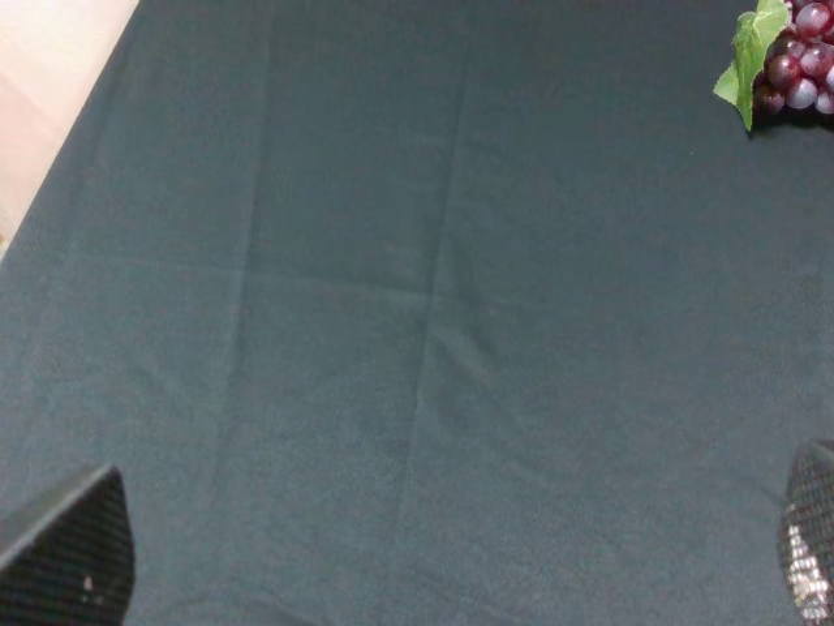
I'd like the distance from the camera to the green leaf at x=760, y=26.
About 46.6 centimeters
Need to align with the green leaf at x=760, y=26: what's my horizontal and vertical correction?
19.5 centimeters to the right / 4.9 centimeters up
